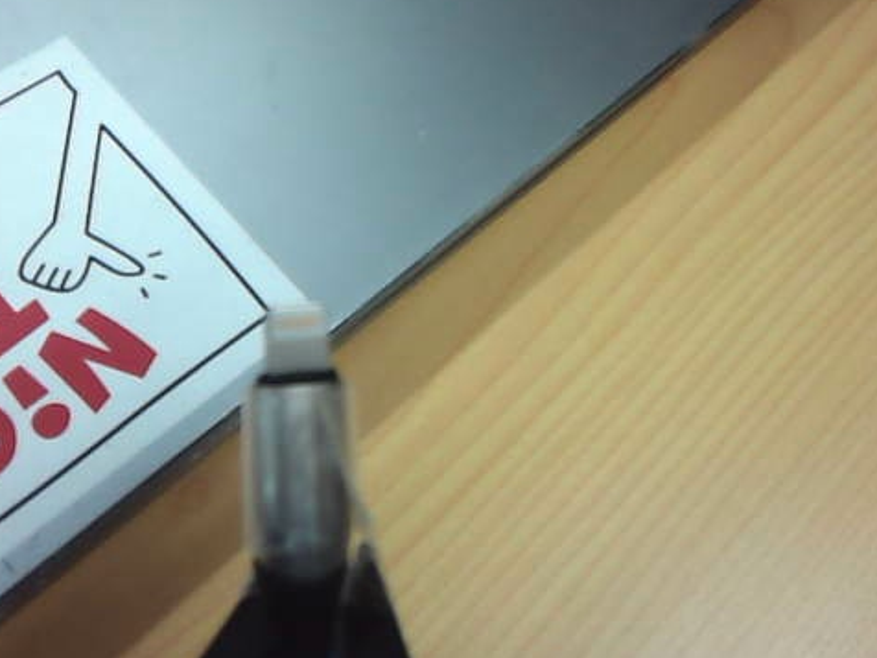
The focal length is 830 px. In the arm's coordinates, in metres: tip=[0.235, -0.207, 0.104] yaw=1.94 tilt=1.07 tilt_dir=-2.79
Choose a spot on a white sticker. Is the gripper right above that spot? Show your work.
White sticker: pixel (30, 293)
Going straight down, the gripper lands at: (318, 575)
Offset right in the image ≈ -0.062 m
Offset up in the image ≈ 0.058 m
Image right, in the arm's axes = (cos(yaw), sin(yaw)) = (cos(1.94), sin(1.94)) = (-0.361, 0.933)
Image up, in the arm's axes = (-sin(yaw), cos(yaw)) = (-0.933, -0.361)
Move = offset right × image right + offset up × image up = -0.062 × (-0.361, 0.933) + 0.058 × (-0.933, -0.361) = (-0.032, -0.079) m
Target = tip + move = (0.235, -0.207) + (-0.032, -0.079) = (0.203, -0.286) m
Distance to move = √((-0.032)² + (-0.079)²) = 0.085 m
Lined up (within 0.02 m)? 0.085 ≥ 0.02, so no
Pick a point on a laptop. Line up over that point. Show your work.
Laptop: pixel (367, 8)
Going straight down, the gripper lands at: (318, 575)
Offset right in the image ≈ 0.000 m
Offset up in the image ≈ 0.142 m
Image right, in the arm's axes = (cos(yaw), sin(yaw)) = (cos(1.94), sin(1.94)) = (-0.361, 0.933)
Image up, in the arm's axes = (-sin(yaw), cos(yaw)) = (-0.933, -0.361)
Move = offset right × image right + offset up × image up = 0.000 × (-0.361, 0.933) + 0.142 × (-0.933, -0.361) = (-0.132, -0.051) m
Target = tip + move = (0.235, -0.207) + (-0.132, -0.051) = (0.103, -0.258) m
Distance to move = √((-0.132)² + (-0.051)²) = 0.142 m
Lined up already (within 0.02 m)? 0.142 ≥ 0.02, so no
